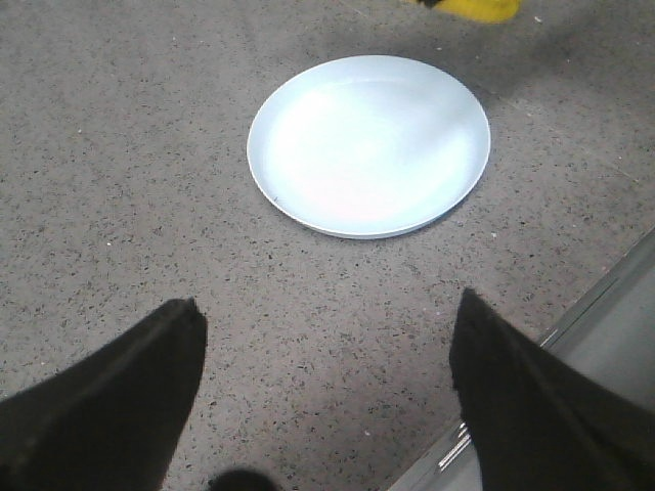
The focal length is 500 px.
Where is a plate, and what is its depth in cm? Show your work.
Location: (366, 145)
Edges: (247, 147), (489, 147)
Apparent size = 489 - 247 = 242 px
True size ≈ 18.3 cm
Depth = focal length · true size / apparent size = 500 · 18.3 / 242 = 37.8 cm
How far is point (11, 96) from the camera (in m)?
0.485
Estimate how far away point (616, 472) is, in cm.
6.4
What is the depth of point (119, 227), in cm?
38.1
